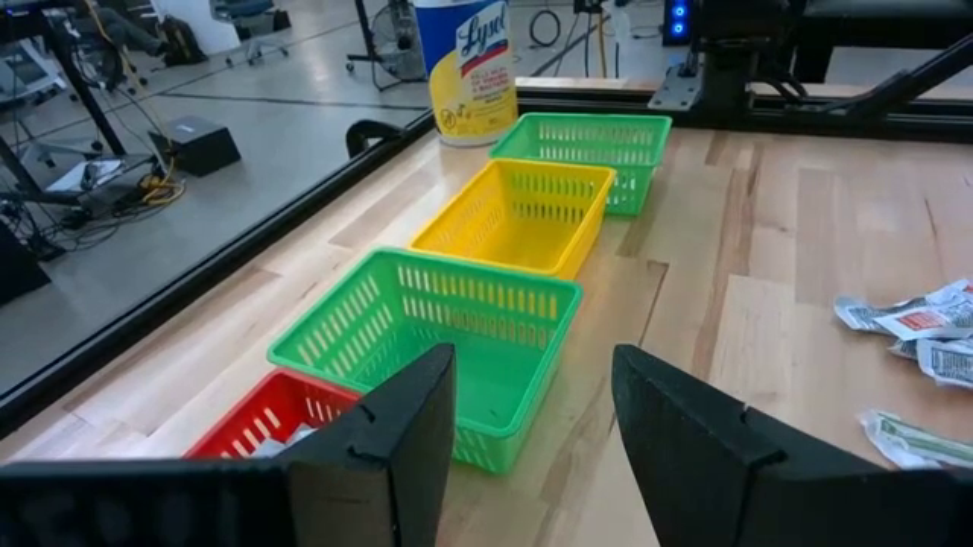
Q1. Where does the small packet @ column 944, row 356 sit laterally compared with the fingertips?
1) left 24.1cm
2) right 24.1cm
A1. 2)

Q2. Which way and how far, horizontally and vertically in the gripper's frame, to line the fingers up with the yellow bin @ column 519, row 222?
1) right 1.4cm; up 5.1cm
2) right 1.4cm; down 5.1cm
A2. 2)

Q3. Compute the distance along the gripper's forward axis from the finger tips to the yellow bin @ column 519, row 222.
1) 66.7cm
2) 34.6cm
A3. 2)

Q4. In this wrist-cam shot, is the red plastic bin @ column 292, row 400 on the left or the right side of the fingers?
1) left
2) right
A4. 1)

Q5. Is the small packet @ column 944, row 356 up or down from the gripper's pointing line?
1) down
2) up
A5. 1)

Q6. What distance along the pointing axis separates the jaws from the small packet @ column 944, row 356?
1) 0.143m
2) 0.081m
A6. 1)

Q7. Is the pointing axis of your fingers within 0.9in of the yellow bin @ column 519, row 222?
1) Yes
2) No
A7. 2)

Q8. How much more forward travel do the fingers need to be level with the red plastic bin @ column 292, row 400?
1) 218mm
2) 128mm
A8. 2)

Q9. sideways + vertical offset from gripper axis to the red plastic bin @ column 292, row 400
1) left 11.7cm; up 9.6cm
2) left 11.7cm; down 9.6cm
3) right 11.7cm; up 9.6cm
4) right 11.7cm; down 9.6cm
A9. 2)

